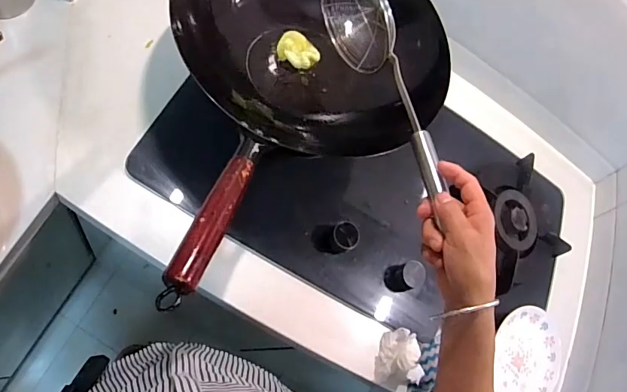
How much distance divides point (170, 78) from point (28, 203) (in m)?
0.30

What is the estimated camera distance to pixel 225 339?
49.08 inches

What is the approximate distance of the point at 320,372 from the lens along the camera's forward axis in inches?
50.85

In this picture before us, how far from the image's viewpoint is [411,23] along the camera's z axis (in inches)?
23.23

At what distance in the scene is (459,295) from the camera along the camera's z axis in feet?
1.26

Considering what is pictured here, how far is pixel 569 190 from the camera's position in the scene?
912 mm

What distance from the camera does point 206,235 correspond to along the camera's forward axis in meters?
0.40

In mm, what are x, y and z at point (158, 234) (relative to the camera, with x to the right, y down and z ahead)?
(-203, 54, 584)

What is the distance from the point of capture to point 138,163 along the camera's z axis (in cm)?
60.8

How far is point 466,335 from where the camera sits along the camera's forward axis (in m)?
0.39

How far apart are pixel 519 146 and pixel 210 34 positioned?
67.2 centimetres

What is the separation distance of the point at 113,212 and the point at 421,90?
421mm

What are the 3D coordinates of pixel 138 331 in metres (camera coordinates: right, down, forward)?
(-0.488, 0.408, 1.236)

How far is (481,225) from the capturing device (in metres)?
0.40

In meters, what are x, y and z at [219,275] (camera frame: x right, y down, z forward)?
(-0.118, 0.104, 0.586)
